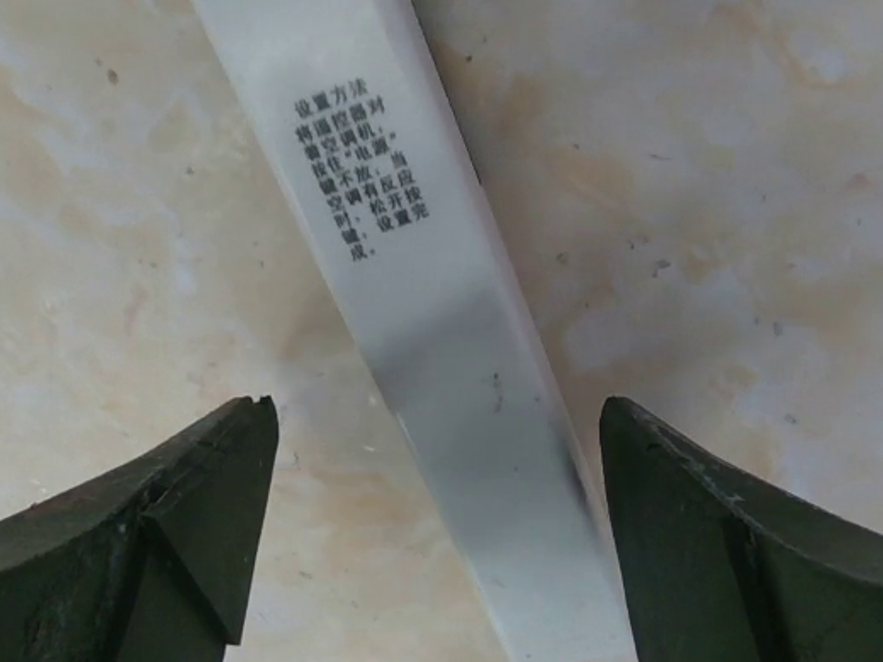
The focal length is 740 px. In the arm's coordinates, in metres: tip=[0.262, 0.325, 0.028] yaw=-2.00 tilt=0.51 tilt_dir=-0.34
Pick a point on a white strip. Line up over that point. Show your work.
White strip: pixel (303, 2)
Going straight down, the gripper lands at: (430, 413)
Error right in the picture ≈ -0.018 m
Error up in the picture ≈ 0.076 m
Picture right, in the arm's axes = (cos(yaw), sin(yaw)) = (cos(-2.00), sin(-2.00)) = (-0.416, -0.909)
Picture up, in the arm's axes = (-sin(yaw), cos(yaw)) = (0.909, -0.416)
Move = error right × picture right + error up × picture up = -0.018 × (-0.416, -0.909) + 0.076 × (0.909, -0.416) = (0.077, -0.015) m
Target = tip + move = (0.262, 0.325) + (0.077, -0.015) = (0.339, 0.310) m
Distance to move = √(0.077² + (-0.015)²) = 0.078 m
Lined up to begin with (within 0.02 m)? 0.078 ≥ 0.02, so no
